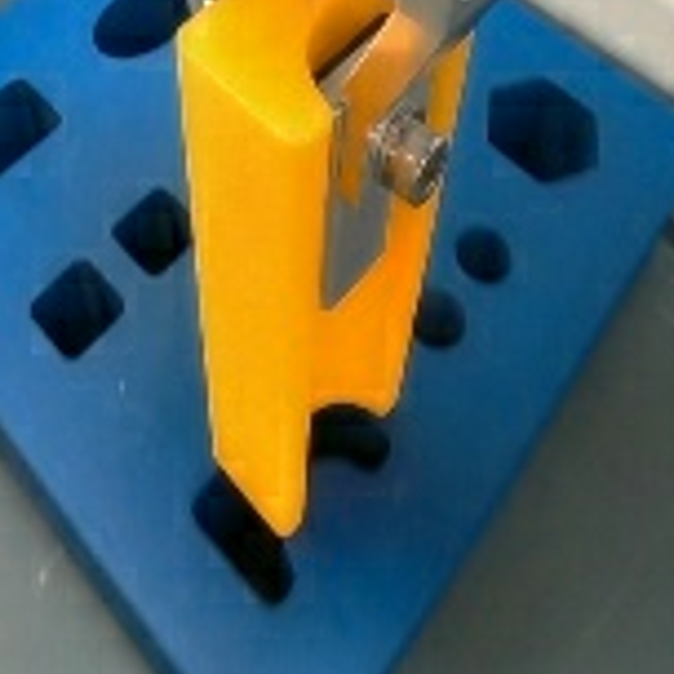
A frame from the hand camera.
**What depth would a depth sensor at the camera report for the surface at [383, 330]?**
7.0 in, roughly.

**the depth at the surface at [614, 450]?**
Somewhere near 10.2 in.

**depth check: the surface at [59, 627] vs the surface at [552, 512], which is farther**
Looks like the surface at [552, 512].

